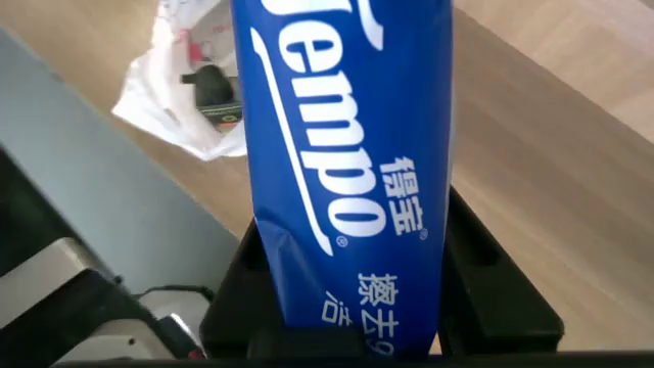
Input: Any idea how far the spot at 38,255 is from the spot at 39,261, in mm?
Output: 7
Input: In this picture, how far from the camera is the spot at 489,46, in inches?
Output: 19.3
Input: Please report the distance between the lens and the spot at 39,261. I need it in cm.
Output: 37.2
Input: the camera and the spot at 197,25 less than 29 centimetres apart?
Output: no
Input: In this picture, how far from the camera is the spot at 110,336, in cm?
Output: 36.1
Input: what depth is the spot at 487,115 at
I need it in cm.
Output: 46.8
